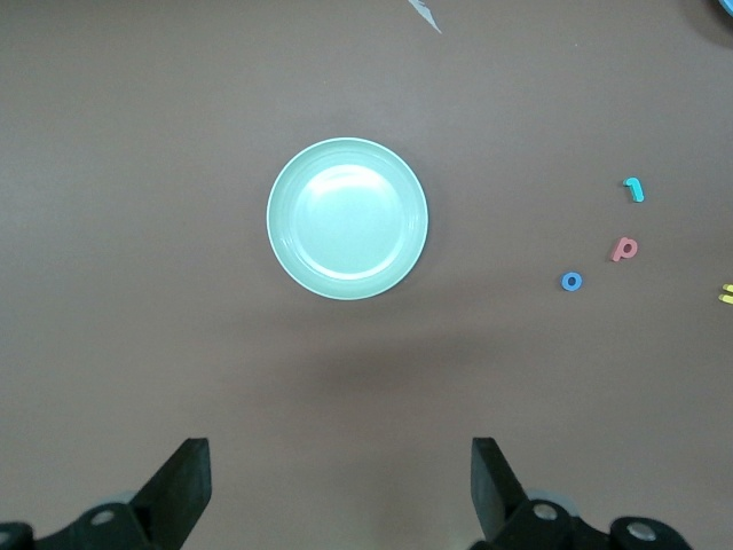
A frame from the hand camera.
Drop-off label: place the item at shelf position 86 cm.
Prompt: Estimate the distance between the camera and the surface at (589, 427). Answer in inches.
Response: 23.9 inches

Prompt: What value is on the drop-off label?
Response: The drop-off label says 86 cm.

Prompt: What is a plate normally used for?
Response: It is used for holding or serving food.

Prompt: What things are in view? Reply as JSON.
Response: ["pale green plate", "light blue piece", "pink letter-shaped piece", "blue ring-shaped piece", "yellow piece", "black gripper fingers", "grey-brown surface"]

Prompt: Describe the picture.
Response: A pale green plate sits on a grey-brown surface with a few small colourful pieces to its right and two black gripper fingers at the bottom.

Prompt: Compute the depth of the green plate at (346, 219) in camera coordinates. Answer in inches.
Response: 22.1 inches

